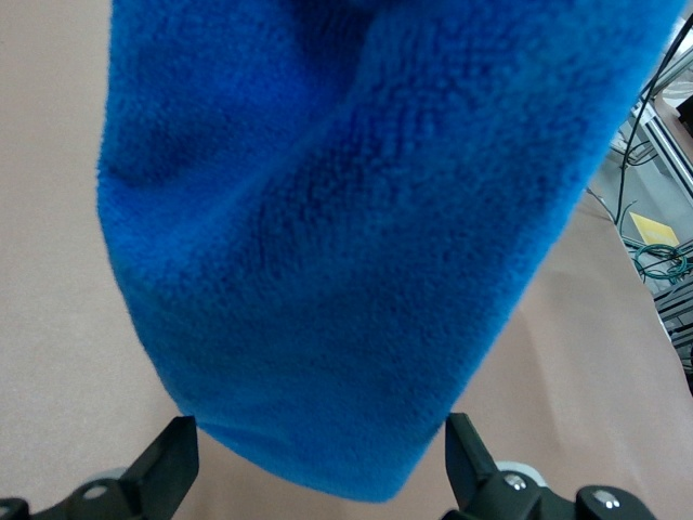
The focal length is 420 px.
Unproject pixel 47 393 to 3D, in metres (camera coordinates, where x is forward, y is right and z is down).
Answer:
(0.293, -0.214, 0.091)

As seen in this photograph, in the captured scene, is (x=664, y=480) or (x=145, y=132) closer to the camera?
(x=145, y=132)

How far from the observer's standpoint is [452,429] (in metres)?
0.14

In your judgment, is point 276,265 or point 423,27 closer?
point 423,27

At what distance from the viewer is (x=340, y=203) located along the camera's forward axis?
97 millimetres

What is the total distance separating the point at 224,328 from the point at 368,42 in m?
0.08

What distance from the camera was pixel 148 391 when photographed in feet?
1.06

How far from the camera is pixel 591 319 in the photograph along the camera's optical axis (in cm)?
62.9

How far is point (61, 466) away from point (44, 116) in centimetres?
33.0

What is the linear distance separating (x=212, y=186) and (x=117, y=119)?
27mm

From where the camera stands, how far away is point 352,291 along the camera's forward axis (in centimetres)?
11.2

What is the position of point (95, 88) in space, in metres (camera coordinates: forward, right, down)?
(0.457, -0.279, -0.194)

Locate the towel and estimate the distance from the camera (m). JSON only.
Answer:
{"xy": [347, 217], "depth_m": 0.099}

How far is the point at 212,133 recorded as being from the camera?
103 mm

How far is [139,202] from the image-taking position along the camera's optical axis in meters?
0.11

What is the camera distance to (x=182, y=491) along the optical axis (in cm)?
13.7

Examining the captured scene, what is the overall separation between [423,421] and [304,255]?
68 mm

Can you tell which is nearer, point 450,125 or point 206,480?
point 450,125
